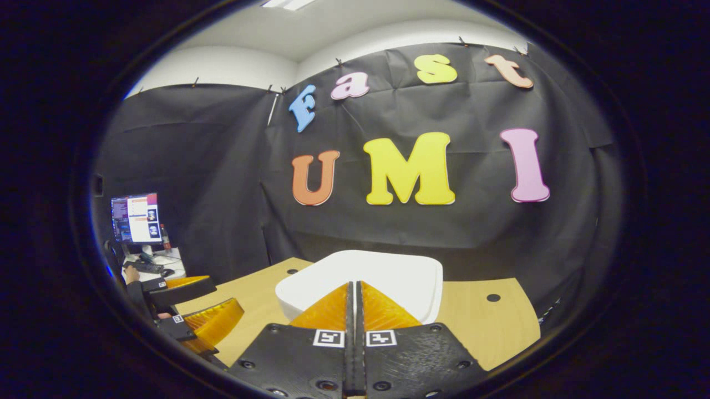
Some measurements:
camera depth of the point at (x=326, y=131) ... 0.831 m.
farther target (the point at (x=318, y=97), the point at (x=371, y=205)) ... The point at (x=318, y=97).
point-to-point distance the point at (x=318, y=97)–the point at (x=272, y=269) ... 1.111 m.
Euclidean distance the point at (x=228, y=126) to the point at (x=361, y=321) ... 1.328 m.
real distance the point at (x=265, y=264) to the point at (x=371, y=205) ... 0.897 m.
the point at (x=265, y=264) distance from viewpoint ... 1.047 m.
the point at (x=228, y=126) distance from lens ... 0.823 m.
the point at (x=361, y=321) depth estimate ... 0.081 m.
